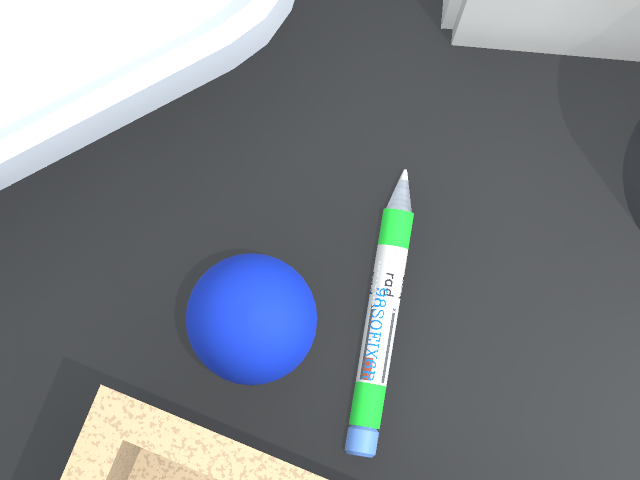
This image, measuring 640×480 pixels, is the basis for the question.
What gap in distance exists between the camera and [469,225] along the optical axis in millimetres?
645

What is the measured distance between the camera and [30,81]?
2.118ft

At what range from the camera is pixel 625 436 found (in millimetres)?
639

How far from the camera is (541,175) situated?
2.123 ft

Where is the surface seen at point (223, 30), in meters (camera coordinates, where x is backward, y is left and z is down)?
(-0.613, 0.027, -0.059)

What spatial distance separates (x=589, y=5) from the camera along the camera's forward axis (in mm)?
583

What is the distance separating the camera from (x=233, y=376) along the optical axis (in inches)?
24.16

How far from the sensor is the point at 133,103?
623 millimetres

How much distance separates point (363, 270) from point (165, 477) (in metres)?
0.084

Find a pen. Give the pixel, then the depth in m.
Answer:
(380, 323), 0.633 m

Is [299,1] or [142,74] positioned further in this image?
[299,1]

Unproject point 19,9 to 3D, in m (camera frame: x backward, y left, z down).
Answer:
(-0.648, 0.090, -0.069)

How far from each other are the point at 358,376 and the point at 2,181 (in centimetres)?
11.8

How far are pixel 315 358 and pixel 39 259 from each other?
8.7 centimetres

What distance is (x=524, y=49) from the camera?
0.648 meters

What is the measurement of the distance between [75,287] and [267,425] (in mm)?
70
